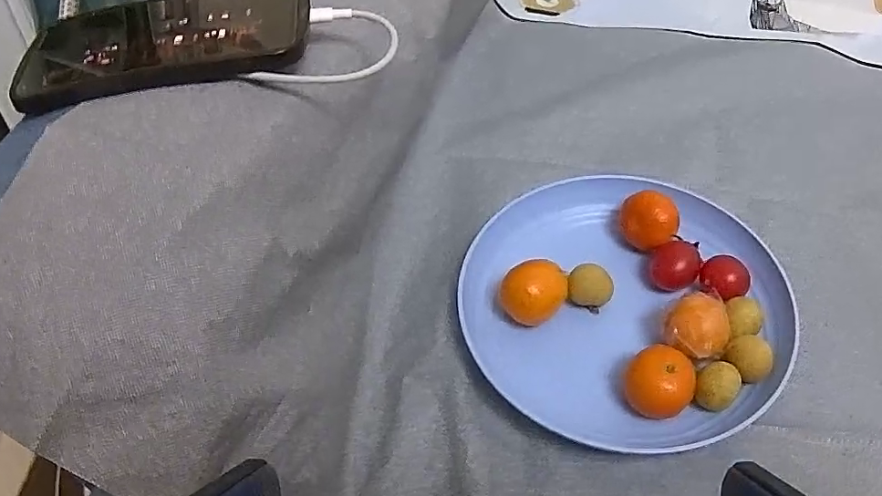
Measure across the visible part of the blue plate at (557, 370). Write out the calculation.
Actual size ~ 19.4 cm
Edge pixels: (460, 275), (795, 354)
Size in the image = sqrt((795 - 460)**2 + (354 - 275)**2) = 344 px
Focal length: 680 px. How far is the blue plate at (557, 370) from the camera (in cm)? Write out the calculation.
Depth = focal length * actual size / size in the image = 680 * 19.4 / 344 = 38.3 cm
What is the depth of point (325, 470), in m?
0.317
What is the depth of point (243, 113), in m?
0.288
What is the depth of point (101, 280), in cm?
22.5
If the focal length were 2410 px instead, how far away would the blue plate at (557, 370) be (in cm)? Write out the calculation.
Depth = focal length * actual size / size in the image = 2410 * 19.4 / 344 = 135.9 cm
